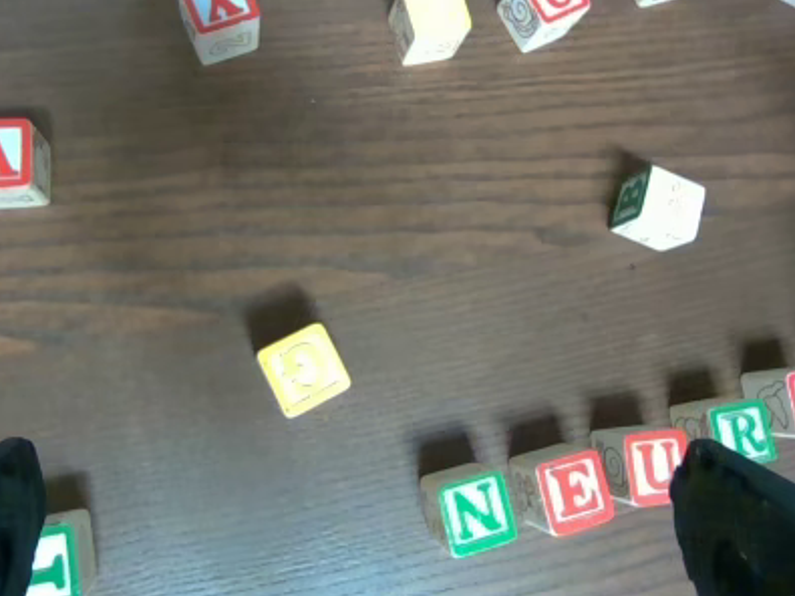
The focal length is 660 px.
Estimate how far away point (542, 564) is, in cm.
30.1
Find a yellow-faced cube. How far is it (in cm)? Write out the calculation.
Position in the image: (304, 373)
Edges: (287, 336), (320, 403)
Apparent size = sqrt((320 - 287)^2 + (403 - 336)^2) = 75 px
Actual size ≈ 3.1 cm
Depth = focal length * actual size / apparent size = 660 * 3.1 / 75 = 27.3 cm
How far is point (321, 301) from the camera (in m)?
0.309
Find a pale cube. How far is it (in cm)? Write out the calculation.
Position in the image: (663, 198)
Edges: (620, 192), (697, 226)
Apparent size = sqrt((697 - 620)^2 + (226 - 192)^2) = 84 px
Actual size ≈ 4.0 cm
Depth = focal length * actual size / apparent size = 660 * 4.0 / 84 = 31.4 cm
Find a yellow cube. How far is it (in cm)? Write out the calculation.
Position in the image: (431, 23)
Edges: (392, 27), (467, 12)
Apparent size = sqrt((467 - 392)^2 + (27 - 12)^2) = 76 px
Actual size ≈ 3.8 cm
Depth = focal length * actual size / apparent size = 660 * 3.8 / 76 = 33.0 cm
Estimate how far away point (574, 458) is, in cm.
28.3
